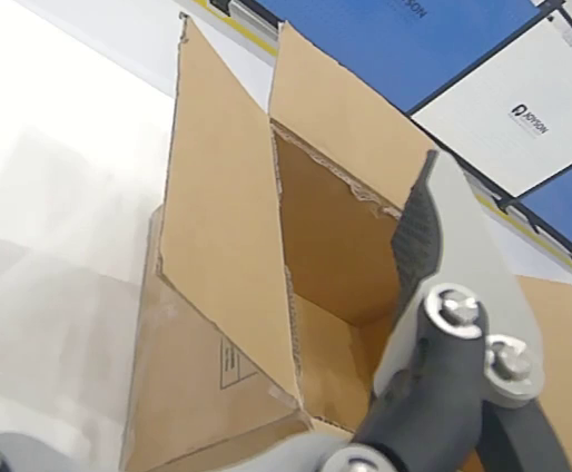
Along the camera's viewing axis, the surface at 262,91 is 235.1 cm out.
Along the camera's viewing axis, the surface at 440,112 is 345.5 cm out.
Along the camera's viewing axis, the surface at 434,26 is 293.7 cm out.
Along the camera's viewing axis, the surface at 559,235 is 472.5 cm out.
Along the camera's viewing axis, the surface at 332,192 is 52.0 cm out.
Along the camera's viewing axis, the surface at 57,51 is 51.5 cm out.
